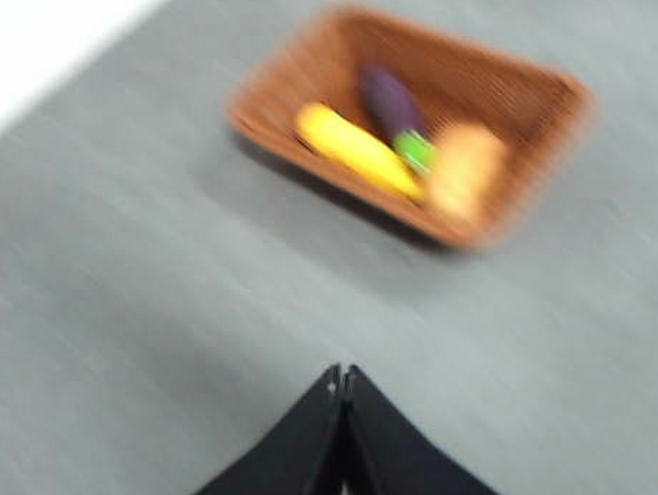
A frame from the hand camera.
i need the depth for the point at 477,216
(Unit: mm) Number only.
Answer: 536
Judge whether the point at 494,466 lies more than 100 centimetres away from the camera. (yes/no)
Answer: No
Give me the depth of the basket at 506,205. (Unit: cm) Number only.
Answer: 50.6
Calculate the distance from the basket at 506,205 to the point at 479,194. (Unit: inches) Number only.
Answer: 1.7
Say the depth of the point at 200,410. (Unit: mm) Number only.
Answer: 514
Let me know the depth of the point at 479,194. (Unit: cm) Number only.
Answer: 54.6
